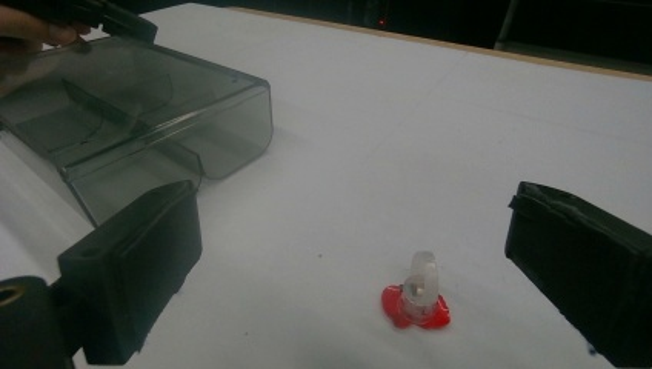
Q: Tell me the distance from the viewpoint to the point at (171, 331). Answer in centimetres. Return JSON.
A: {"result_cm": 13.3}
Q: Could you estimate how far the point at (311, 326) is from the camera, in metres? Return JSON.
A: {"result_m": 0.136}
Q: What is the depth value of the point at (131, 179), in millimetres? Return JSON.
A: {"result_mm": 167}
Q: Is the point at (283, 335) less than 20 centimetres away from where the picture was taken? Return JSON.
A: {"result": true}
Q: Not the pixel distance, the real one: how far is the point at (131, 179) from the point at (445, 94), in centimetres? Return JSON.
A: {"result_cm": 27.5}
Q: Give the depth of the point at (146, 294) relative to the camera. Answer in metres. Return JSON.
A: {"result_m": 0.064}
